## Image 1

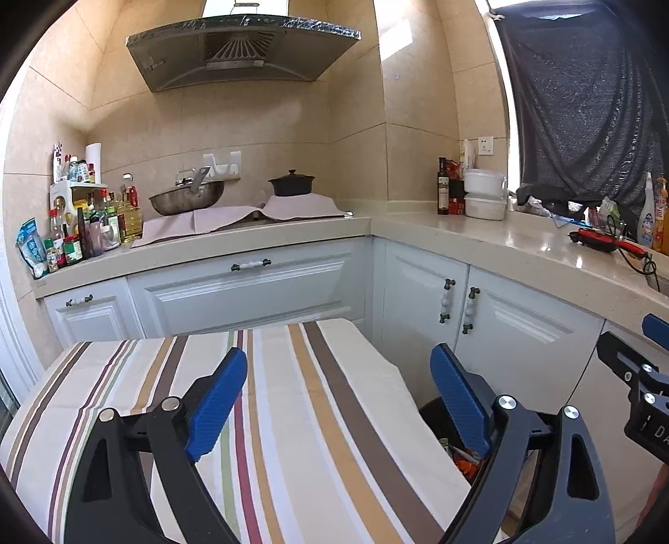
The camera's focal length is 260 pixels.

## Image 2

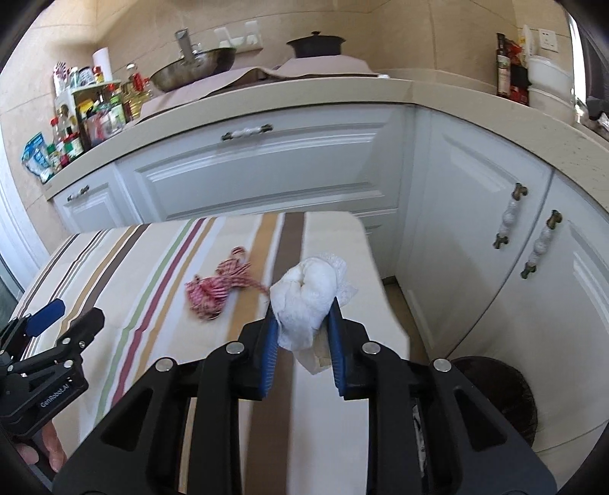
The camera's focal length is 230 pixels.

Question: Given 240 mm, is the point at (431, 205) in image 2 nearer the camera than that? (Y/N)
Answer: N

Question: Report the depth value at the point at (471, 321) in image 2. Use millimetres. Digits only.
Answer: 399

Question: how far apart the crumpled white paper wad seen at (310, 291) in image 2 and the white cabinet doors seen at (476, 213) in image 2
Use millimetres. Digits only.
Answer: 421

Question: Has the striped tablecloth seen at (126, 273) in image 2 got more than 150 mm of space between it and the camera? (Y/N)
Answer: Y

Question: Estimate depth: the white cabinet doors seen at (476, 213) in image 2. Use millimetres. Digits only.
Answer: 360

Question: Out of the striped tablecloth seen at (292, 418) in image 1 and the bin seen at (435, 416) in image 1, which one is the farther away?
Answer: bin

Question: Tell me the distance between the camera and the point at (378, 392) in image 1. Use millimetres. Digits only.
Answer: 340

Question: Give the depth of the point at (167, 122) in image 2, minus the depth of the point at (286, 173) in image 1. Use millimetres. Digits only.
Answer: -784

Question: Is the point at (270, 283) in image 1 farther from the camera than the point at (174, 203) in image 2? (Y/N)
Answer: Y

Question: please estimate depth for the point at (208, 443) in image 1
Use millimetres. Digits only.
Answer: 70

